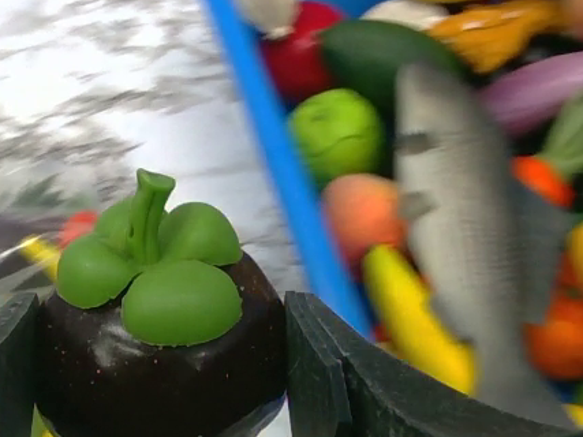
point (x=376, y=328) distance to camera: 33.3 centimetres.
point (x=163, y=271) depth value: 12.6 centimetres.
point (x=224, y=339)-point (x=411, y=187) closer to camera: Point (x=224, y=339).
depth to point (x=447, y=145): 32.5 centimetres.
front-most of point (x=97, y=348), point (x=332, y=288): Point (x=97, y=348).
